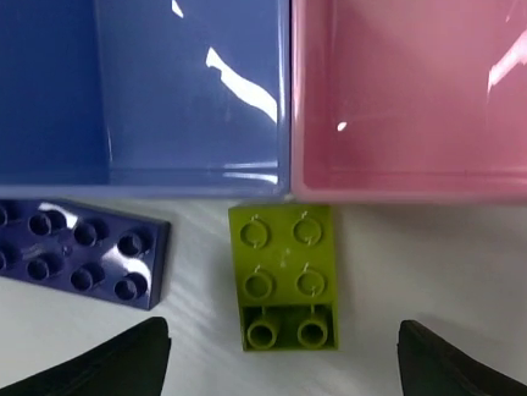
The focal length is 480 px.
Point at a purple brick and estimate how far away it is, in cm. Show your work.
Pixel: (54, 245)
Endpoints: (65, 290), (81, 205)
Apparent size = √((81 - 65)² + (290 - 205)²) = 86 px
Physical size ≈ 3.1 cm
Depth = focal length × physical size / apparent size = 480 × 3.1 / 86 = 17.3 cm
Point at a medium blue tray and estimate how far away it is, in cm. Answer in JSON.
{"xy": [122, 88], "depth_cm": 15.5}
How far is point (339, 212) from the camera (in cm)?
16.0
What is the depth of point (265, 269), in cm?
14.9
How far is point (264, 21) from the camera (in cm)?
14.6
